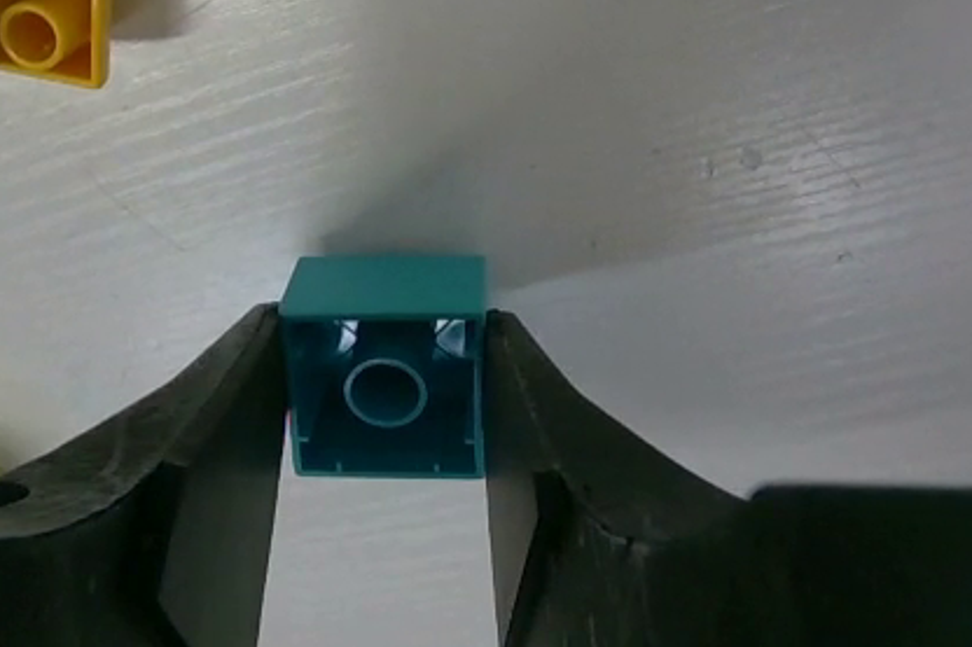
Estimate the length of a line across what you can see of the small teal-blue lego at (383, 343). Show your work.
Actual size ≈ 3.5 cm
Edge pixels: (383, 255), (383, 475)
Size in pixels = 475 − 255 = 220 px
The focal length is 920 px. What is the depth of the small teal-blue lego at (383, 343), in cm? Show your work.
Depth = focal length × actual size ÷ size in pixels = 920 × 3.5 ÷ 220 = 14.6 cm
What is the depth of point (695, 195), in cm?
14.9
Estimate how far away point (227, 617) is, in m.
0.103
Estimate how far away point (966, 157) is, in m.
0.142
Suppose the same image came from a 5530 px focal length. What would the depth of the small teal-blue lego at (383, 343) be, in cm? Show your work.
Depth = focal length × actual size ÷ size in pixels = 5530 × 3.5 ÷ 220 = 88.0 cm
